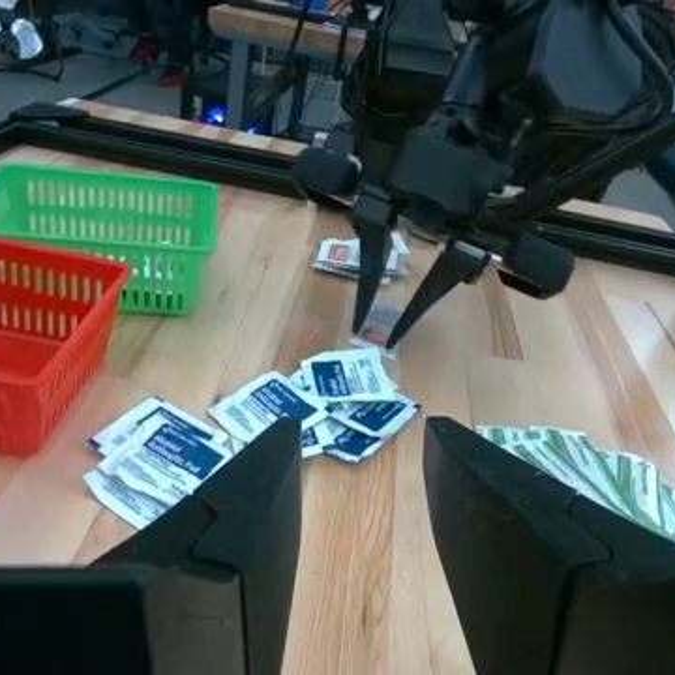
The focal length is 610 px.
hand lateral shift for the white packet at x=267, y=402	Left: 1.4 in
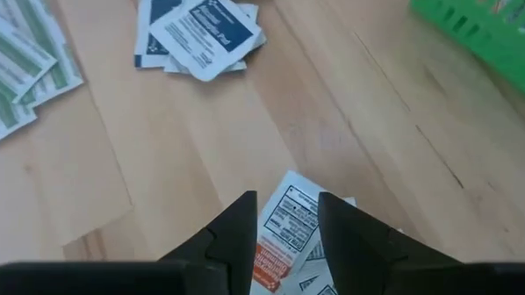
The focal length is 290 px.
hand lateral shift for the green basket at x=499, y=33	Right: 3.9 in
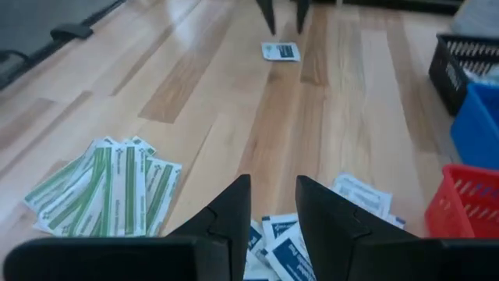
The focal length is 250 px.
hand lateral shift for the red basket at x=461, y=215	Right: 4.9 in
